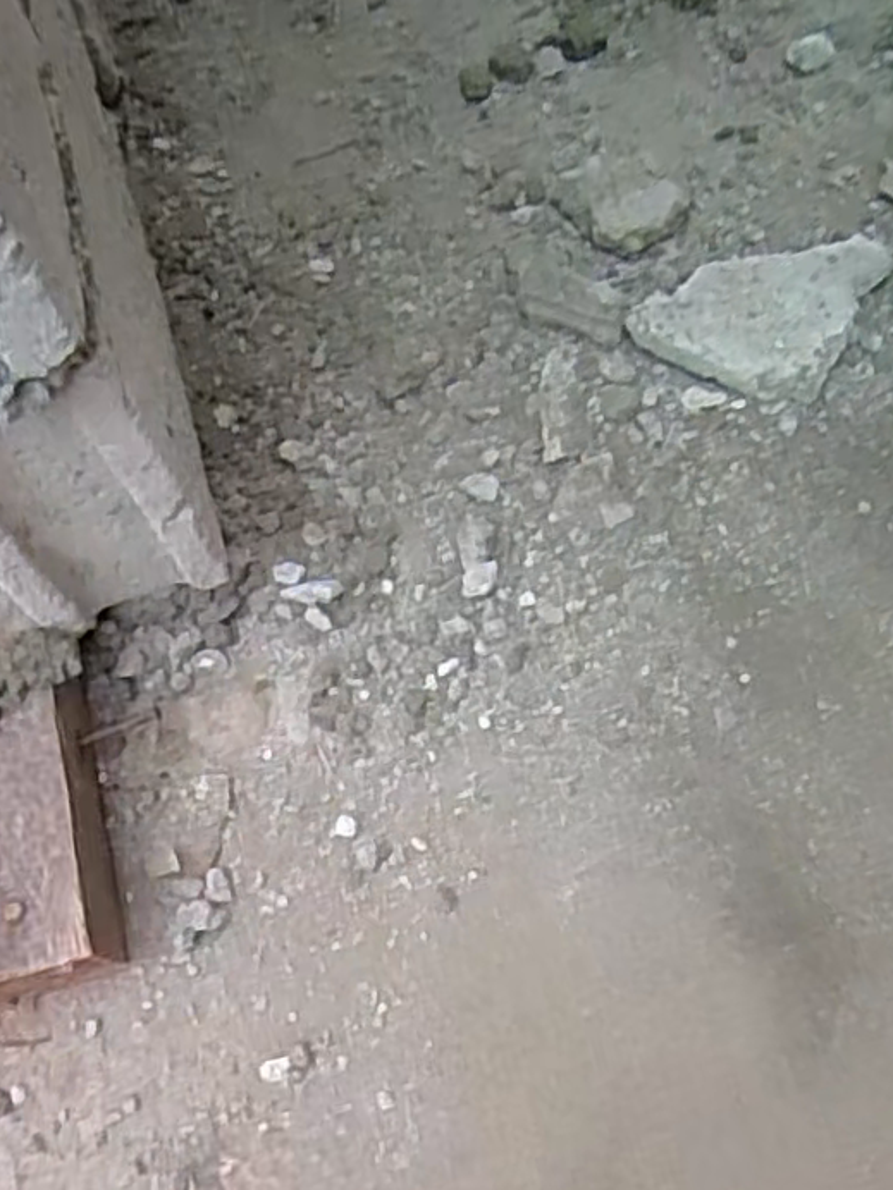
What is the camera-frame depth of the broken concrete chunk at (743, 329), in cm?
64.3
